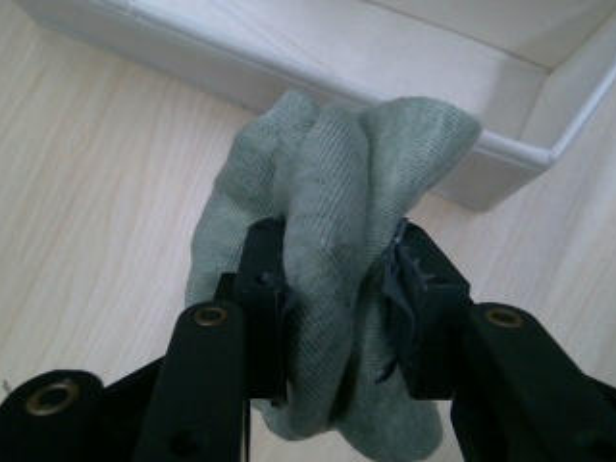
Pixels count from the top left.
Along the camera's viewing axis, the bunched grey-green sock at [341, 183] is 8.6 centimeters out.
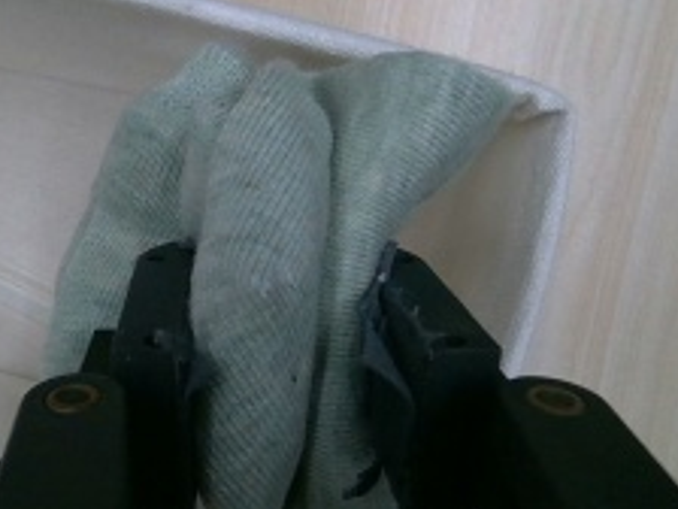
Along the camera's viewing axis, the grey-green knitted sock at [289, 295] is 8.3 centimeters out.
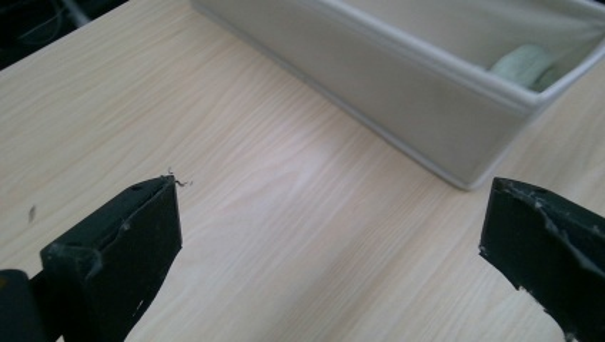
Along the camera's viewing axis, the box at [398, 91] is 22.5 centimeters out.
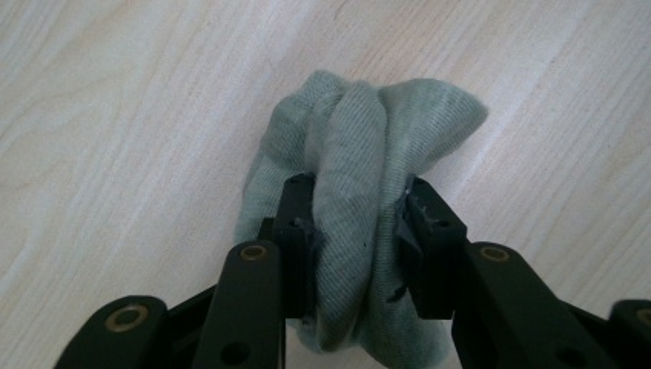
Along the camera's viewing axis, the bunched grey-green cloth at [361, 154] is 8.3 centimeters out.
